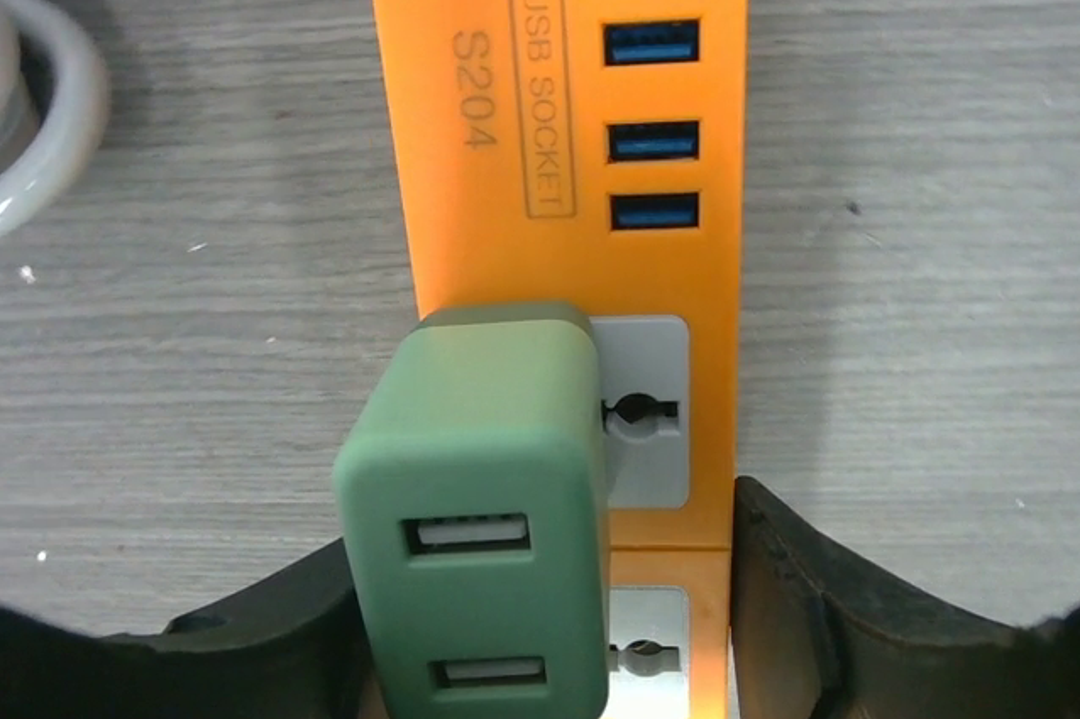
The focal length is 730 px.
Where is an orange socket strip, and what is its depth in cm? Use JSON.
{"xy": [510, 95], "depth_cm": 9.0}
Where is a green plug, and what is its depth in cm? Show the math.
Position in the image: (469, 481)
Endpoints: (343, 531), (605, 516)
Apparent size = √((605 - 343)² + (531 - 516)²) = 262 px
True size ≈ 2.7 cm
Depth = focal length × true size / apparent size = 730 × 2.7 / 262 = 7.5 cm
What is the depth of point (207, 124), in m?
0.131
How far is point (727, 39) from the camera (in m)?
0.087
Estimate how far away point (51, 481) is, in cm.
16.7
